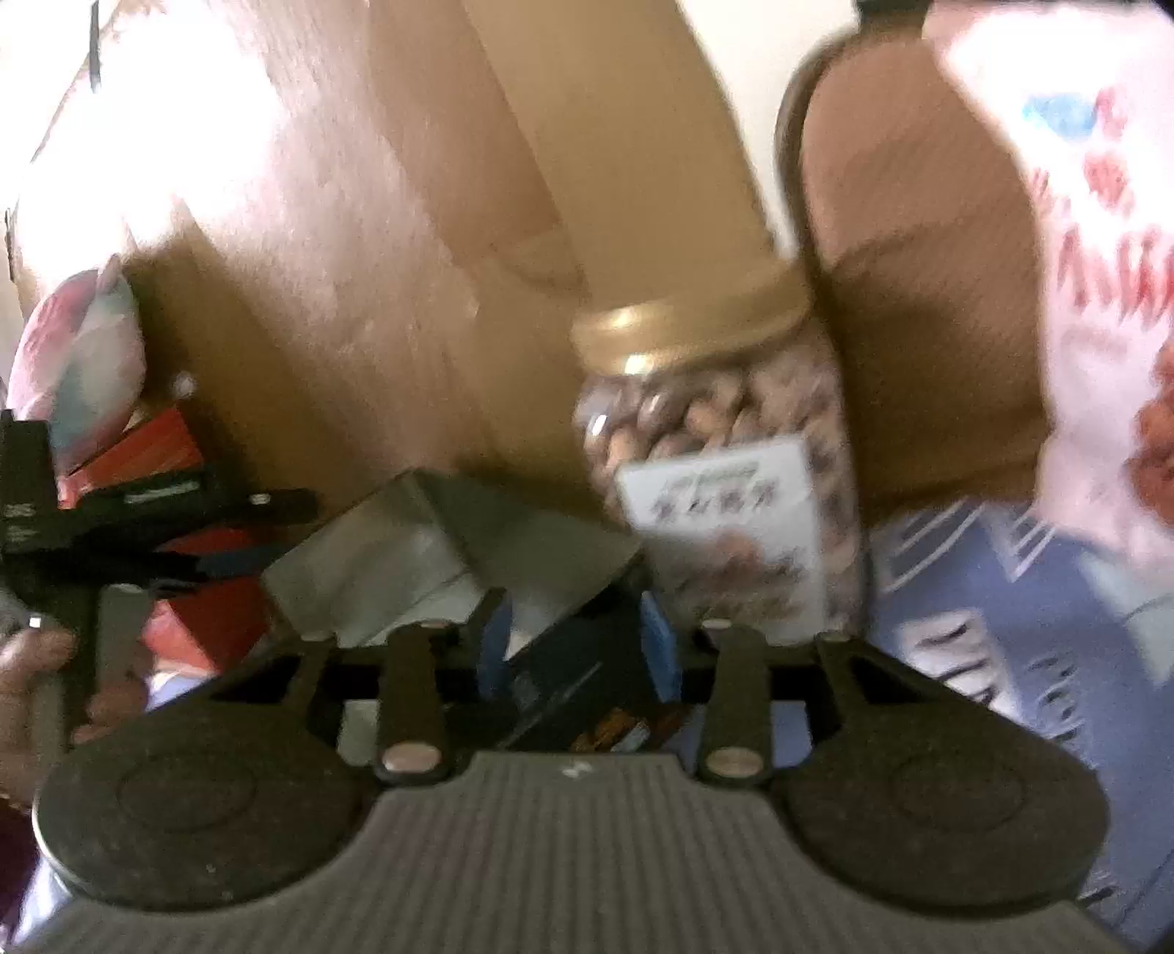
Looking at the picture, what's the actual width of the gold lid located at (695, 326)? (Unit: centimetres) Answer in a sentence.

The gold lid located at (695, 326) has a width of 2.4 cm.

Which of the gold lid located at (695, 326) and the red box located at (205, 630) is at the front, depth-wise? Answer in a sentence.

Weighing the gold lid located at (695, 326) against the red box located at (205, 630) for camera distance, the nearer is the gold lid.

